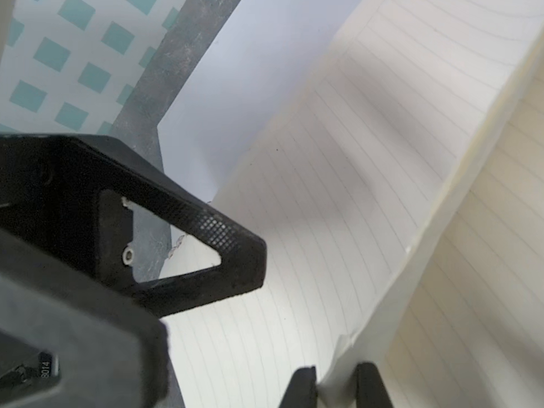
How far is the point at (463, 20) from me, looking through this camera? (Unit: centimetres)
Roughly 14 centimetres.
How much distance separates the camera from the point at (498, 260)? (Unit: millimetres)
Close to 110 millimetres.
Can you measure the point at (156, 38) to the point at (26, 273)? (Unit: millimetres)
Best guess: 539 millimetres.
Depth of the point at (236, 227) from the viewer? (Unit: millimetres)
Close to 130 millimetres.
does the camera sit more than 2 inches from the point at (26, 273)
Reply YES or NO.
YES
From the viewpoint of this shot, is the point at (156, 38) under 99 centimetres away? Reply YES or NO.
YES
